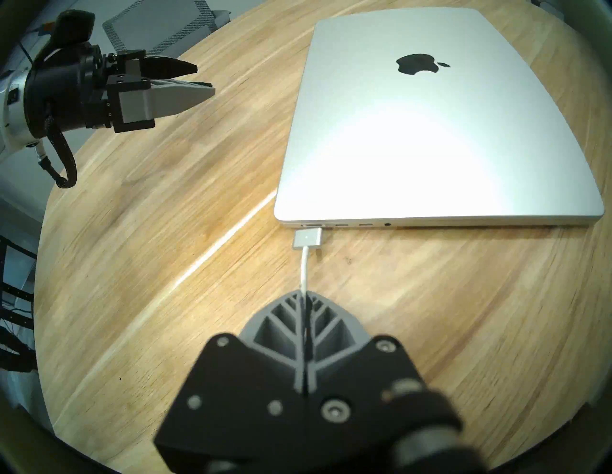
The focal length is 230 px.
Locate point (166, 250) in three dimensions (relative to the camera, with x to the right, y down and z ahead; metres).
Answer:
(-0.120, 0.016, 0.196)

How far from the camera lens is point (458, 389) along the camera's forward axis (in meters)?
0.099

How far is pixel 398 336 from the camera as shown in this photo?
4.68 inches

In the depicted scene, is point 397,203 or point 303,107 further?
point 303,107

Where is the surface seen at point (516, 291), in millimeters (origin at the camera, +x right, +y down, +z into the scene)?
(117, 33, 109)

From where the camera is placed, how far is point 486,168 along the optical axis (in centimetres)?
12.6

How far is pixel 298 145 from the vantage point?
17.7cm

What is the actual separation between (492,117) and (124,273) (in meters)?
0.330

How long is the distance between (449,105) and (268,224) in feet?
0.528

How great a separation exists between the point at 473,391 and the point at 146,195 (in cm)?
32.0

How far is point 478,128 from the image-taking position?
0.455ft

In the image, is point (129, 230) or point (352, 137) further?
point (129, 230)

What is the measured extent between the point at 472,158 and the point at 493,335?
4.09 inches

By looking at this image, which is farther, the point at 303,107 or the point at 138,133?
the point at 138,133

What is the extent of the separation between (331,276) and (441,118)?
0.439ft

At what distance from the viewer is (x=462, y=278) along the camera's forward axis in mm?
121

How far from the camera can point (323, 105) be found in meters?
0.190

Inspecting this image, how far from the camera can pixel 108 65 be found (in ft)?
0.593

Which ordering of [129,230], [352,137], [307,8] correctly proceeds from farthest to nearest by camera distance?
[307,8], [129,230], [352,137]

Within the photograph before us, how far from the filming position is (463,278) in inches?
4.76

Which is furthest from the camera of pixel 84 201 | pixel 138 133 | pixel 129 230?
pixel 138 133

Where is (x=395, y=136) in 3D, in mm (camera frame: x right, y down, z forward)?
(64, -66, 155)

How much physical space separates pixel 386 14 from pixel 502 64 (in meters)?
0.164
